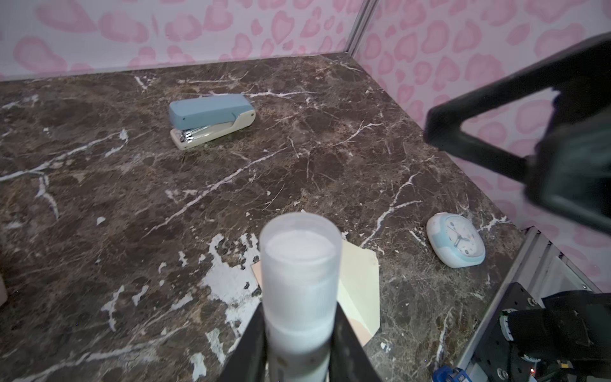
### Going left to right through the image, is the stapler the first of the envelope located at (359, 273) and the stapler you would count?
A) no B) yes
B)

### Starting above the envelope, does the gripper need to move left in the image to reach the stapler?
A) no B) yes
B)

